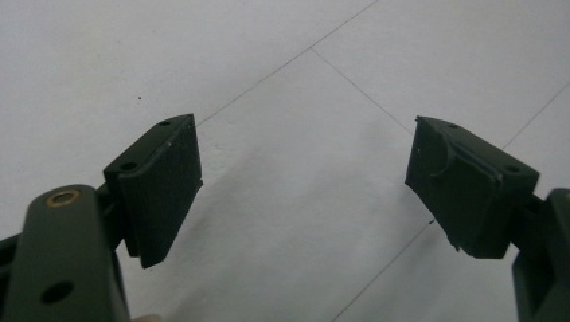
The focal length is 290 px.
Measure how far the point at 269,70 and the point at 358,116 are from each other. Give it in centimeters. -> 4.8 cm
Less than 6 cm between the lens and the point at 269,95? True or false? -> False
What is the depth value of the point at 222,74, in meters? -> 0.140 m
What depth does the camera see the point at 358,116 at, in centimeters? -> 12.8 cm
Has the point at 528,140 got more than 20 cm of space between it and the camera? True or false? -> False
